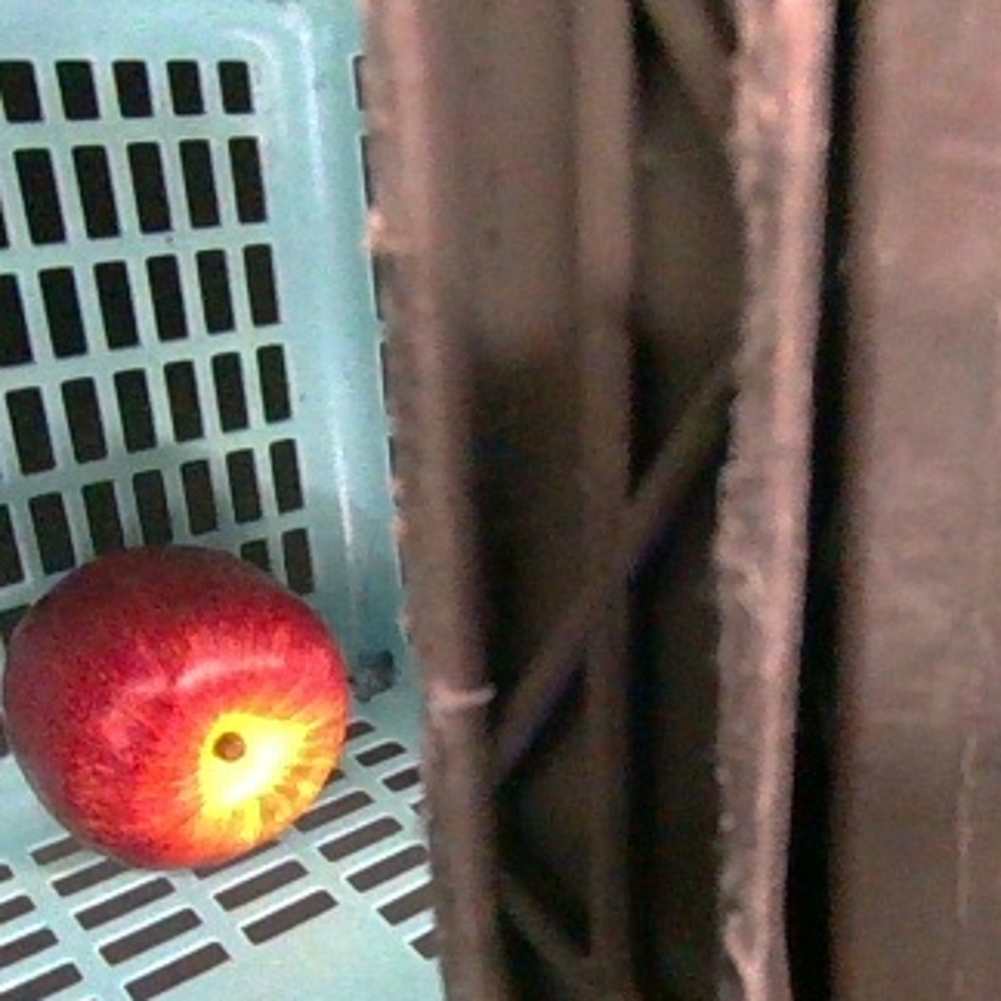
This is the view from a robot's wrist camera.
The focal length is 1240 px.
Q1. Teleop here, how wide is the apple so I can set the jaws?
A1. About 7.1 cm.

Q2. Determine the distance from the basket @ (1, 264) to the apple @ (180, 702).
A2. Straight line: 10.6 cm.

